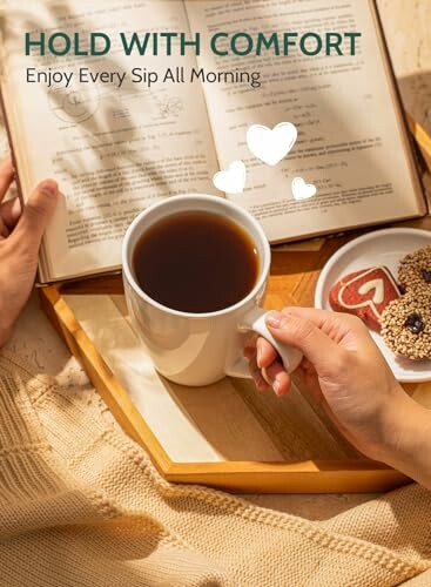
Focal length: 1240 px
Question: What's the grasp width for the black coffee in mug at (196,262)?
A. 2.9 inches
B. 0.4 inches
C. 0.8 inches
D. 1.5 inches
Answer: A

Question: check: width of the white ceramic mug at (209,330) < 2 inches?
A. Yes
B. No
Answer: B

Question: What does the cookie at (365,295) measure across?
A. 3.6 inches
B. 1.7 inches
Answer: B

